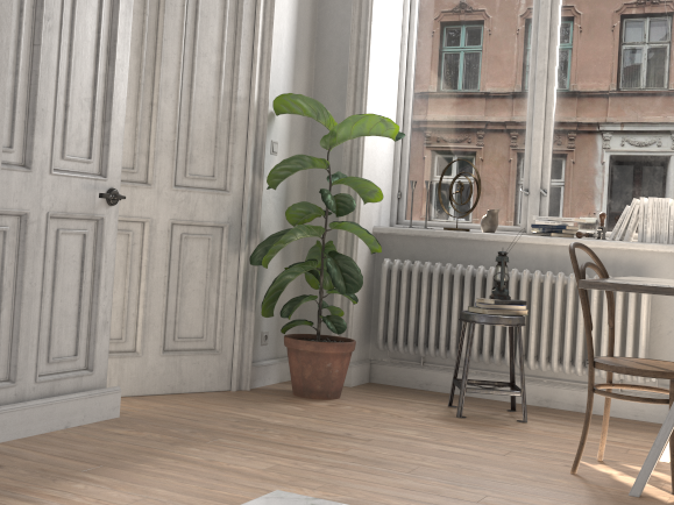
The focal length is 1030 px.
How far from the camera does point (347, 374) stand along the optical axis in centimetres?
606

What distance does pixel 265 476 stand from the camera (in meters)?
3.77

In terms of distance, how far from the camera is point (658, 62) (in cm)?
585

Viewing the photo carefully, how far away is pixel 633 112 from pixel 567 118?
0.37 m

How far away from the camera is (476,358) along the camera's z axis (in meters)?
5.87

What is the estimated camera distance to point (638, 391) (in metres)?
5.63

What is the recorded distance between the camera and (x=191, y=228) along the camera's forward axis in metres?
5.38

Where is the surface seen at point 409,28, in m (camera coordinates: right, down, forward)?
(0.45, -1.41, 6.46)

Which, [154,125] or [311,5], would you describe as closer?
[154,125]

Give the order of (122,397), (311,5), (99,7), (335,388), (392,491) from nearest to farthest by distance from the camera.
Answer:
(392,491) < (99,7) < (122,397) < (335,388) < (311,5)

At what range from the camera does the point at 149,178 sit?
17.0 feet

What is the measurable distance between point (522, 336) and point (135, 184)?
2.26 meters

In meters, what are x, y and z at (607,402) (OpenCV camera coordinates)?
(1.13, 0.62, 4.45)

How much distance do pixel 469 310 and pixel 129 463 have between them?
2.30m

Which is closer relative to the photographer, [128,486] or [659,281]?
[128,486]

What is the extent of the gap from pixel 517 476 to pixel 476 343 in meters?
1.80

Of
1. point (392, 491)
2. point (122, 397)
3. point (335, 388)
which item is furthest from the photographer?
point (335, 388)

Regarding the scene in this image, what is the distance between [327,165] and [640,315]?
1.81 metres

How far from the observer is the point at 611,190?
19.5 ft

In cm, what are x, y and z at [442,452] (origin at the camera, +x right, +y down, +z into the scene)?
(44, 84, 444)

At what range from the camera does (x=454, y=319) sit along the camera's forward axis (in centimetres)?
590

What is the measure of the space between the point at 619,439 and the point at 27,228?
9.61 ft

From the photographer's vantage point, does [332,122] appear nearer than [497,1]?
Yes
